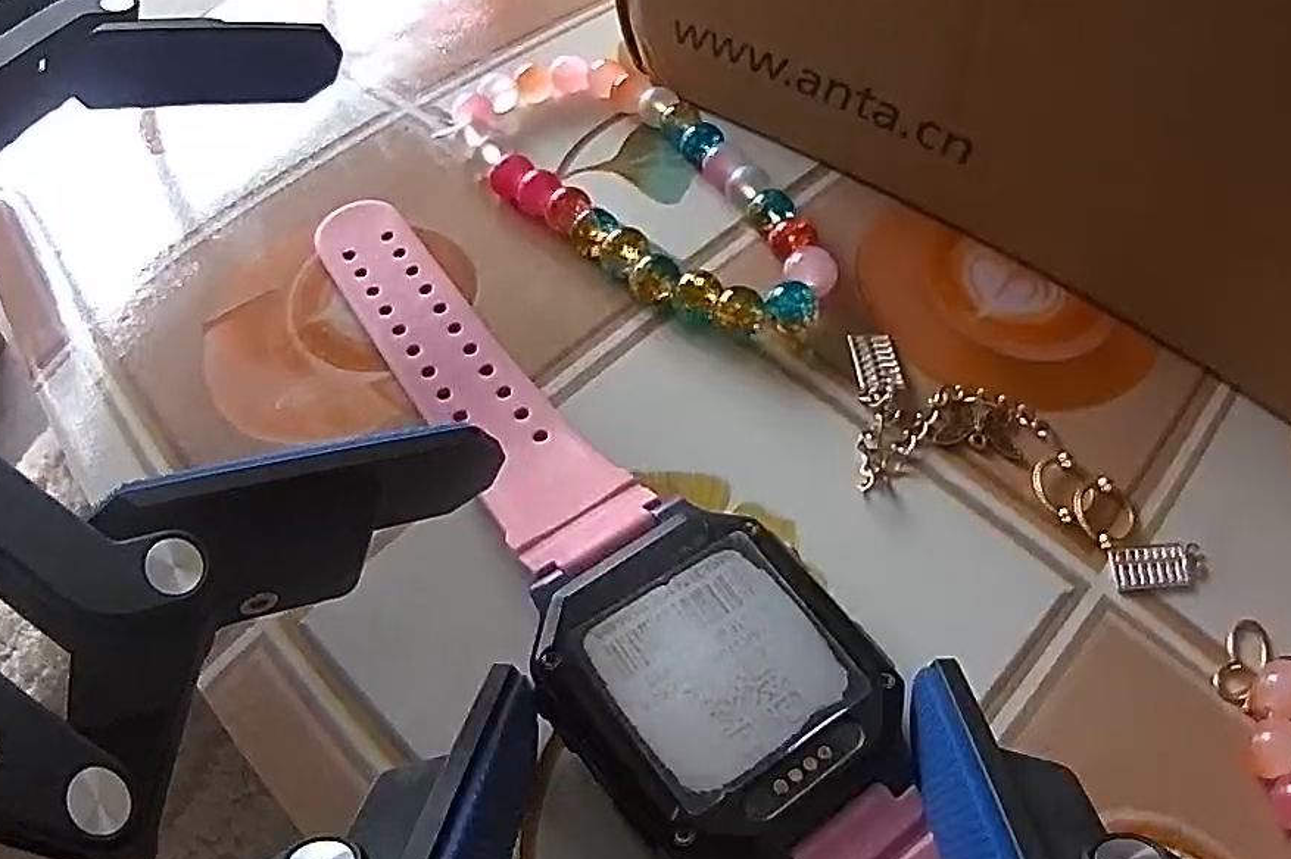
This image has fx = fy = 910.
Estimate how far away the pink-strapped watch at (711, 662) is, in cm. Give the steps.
True size ≈ 4.1 cm
Opposite edges: (591, 775), (809, 572)
Apparent size = √((809 - 591)² + (775 - 572)²) = 298 px
Distance = focal length × true size / apparent size = 910 × 4.1 / 298 = 12.5 cm
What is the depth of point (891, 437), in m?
0.160
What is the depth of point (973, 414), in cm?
16.3
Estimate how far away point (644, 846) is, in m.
0.121
